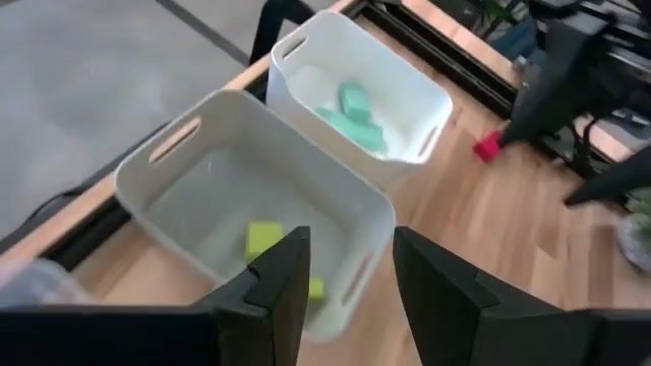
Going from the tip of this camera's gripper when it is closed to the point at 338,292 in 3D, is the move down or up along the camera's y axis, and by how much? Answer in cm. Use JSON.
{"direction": "down", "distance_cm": 8.4}

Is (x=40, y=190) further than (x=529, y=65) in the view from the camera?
Yes

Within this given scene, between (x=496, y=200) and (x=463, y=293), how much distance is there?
1.498 ft

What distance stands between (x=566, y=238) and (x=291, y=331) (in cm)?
54.8

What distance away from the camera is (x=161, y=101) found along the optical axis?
4.445 ft

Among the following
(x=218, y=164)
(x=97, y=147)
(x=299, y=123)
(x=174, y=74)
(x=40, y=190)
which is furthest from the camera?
(x=174, y=74)

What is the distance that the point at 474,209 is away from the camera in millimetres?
445

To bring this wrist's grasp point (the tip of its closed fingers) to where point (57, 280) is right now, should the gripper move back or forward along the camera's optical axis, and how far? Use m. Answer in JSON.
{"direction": "forward", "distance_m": 0.089}

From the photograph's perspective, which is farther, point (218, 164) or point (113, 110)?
point (113, 110)

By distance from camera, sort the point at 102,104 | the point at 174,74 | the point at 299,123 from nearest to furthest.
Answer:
the point at 299,123, the point at 102,104, the point at 174,74

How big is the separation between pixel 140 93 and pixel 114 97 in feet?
0.317

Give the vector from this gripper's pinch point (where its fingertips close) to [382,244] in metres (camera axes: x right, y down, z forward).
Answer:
(0.037, 0.031, 0.173)

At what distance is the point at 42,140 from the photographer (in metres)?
1.130

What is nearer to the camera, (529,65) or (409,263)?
(409,263)

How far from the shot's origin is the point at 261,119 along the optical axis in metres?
0.319

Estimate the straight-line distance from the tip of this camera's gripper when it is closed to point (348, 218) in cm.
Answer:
23.9

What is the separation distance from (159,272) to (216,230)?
5.9cm

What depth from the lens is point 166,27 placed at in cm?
155.2

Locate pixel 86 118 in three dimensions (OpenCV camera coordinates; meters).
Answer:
(-0.901, -0.254, 1.221)

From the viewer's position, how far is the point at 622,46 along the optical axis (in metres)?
0.199

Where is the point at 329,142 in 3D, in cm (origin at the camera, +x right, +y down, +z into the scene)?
(0.2, -4.8, 36.8)

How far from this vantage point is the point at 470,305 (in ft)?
0.209

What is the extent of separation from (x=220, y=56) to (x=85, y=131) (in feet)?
2.223

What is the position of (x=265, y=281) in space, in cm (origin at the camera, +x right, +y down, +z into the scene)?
(-1.3, 2.0, 6.8)

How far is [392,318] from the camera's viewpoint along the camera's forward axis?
334 mm

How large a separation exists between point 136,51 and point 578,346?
68.99 inches

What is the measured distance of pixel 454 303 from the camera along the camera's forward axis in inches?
2.75
